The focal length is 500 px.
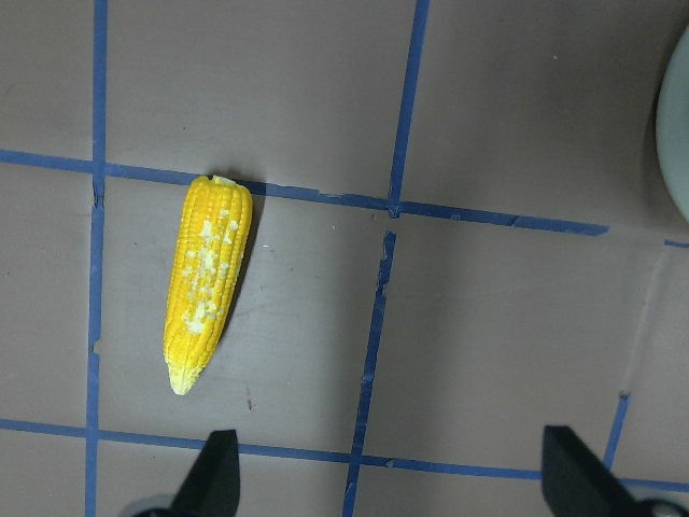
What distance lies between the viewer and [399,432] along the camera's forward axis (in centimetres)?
45.7

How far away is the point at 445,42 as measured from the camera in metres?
0.38

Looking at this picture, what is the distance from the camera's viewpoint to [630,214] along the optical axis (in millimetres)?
417

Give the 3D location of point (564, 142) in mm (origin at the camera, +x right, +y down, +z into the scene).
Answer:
(175, -95, 401)

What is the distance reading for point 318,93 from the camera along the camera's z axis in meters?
0.39

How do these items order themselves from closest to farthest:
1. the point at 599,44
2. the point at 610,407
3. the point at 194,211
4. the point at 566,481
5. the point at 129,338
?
the point at 566,481 → the point at 194,211 → the point at 599,44 → the point at 129,338 → the point at 610,407

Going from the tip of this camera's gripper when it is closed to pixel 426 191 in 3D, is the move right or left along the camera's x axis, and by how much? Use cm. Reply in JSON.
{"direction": "right", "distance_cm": 5.2}

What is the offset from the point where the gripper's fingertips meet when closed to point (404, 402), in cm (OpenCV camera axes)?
(3.9, 7.0, 29.0)

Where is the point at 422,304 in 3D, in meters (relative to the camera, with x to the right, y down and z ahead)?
(0.065, 0.038, 0.429)

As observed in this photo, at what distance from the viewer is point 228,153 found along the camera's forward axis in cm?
39.5

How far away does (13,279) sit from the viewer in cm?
41.2

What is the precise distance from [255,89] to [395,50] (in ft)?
0.36

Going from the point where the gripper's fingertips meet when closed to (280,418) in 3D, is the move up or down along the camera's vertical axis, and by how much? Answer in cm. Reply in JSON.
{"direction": "down", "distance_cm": 8.5}

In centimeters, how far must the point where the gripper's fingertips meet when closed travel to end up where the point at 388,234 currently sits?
26.6

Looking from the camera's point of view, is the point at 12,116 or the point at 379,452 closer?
the point at 12,116

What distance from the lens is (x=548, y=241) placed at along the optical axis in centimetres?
42.0

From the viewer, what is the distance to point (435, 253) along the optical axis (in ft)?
1.38

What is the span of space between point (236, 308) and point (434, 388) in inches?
7.44

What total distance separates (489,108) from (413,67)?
68 mm

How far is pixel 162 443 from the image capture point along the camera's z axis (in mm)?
452

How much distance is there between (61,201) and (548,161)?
1.288 feet

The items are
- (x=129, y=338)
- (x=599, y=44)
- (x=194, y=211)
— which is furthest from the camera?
(x=129, y=338)

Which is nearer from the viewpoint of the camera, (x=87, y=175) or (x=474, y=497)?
(x=87, y=175)

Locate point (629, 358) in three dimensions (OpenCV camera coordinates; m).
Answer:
(0.253, 0.088, 0.447)

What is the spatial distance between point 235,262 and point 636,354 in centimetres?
36.1

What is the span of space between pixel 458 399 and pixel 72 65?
418 millimetres

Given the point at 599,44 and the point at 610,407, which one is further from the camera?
the point at 610,407
